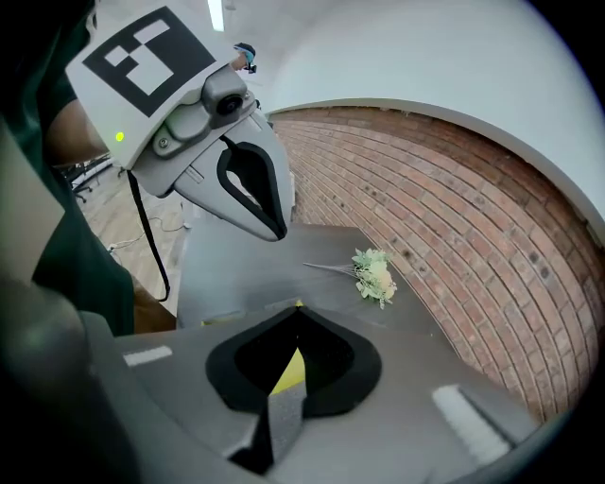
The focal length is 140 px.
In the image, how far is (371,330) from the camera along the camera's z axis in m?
0.060

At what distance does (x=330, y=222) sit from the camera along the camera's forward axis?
1.067 meters

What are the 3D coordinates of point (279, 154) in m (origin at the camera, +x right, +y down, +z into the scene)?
(-0.020, -0.077, 0.119)

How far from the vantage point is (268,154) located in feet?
0.372

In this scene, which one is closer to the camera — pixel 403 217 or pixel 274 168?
pixel 274 168

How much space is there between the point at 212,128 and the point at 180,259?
1.407 meters

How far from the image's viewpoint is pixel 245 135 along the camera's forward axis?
9.7 cm

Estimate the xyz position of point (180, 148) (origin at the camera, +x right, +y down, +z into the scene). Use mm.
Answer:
(-80, -59, 68)

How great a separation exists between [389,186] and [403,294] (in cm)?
52.8

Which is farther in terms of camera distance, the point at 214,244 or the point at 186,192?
the point at 214,244

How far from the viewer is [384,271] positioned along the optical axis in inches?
16.79

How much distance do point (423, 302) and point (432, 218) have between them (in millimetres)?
367

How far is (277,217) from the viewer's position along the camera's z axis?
0.135 m

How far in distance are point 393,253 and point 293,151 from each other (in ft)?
5.429

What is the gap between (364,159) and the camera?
783 millimetres

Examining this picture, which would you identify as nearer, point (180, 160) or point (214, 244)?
point (180, 160)

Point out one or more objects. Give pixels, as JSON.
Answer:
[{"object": "box", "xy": [288, 371]}]

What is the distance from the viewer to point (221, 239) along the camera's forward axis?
41.7cm
